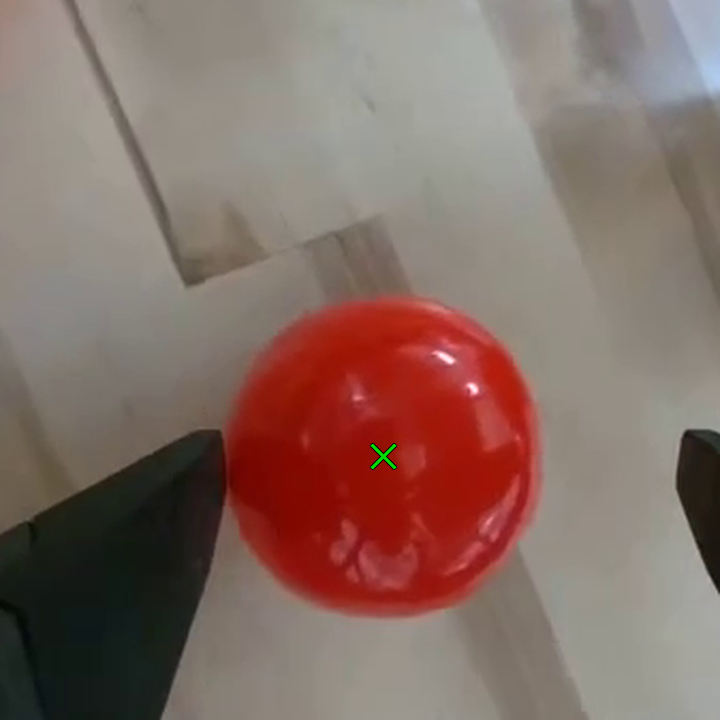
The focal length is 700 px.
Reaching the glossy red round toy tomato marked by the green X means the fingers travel 1.4 cm to the left, 0.0 cm up and 0.1 cm forward.
